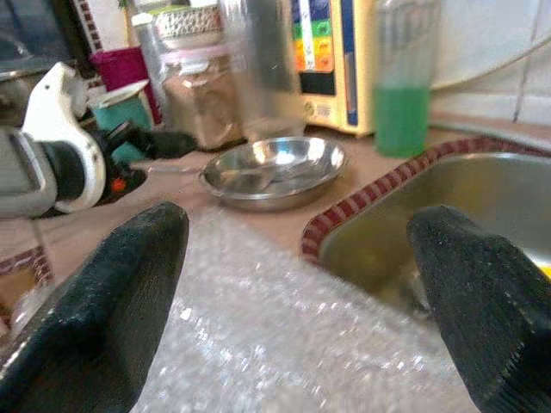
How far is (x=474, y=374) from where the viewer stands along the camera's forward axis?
0.071 metres

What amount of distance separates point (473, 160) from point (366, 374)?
35.9 centimetres

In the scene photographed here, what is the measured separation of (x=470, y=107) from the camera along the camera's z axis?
19.72 inches

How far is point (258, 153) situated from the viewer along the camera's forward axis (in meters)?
0.438

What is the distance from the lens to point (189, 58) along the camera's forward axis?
47.1 cm

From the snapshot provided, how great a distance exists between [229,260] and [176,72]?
0.351 metres

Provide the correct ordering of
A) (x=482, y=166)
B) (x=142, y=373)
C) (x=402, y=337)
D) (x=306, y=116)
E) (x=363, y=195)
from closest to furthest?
(x=142, y=373) → (x=402, y=337) → (x=363, y=195) → (x=482, y=166) → (x=306, y=116)

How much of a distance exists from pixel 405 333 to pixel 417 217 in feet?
0.322

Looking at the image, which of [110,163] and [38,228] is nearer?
[110,163]

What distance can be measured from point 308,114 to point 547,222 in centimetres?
32.6

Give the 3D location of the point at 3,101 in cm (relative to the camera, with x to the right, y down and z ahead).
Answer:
(-44.6, -16.6, 56.7)

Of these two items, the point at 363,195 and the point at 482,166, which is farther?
the point at 482,166

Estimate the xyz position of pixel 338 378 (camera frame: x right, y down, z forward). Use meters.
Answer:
(0.029, 0.080, 0.156)

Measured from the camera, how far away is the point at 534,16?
1.348ft

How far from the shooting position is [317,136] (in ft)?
1.704

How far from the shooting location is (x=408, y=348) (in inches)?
6.41

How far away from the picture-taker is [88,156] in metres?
0.261

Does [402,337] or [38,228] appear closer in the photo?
[402,337]

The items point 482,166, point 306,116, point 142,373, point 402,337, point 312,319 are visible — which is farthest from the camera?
point 306,116

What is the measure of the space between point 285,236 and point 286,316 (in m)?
0.114

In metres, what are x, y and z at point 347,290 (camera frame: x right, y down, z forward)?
(0.043, 0.053, 0.208)

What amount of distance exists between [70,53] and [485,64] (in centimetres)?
86.2

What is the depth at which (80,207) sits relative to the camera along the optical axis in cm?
27.3
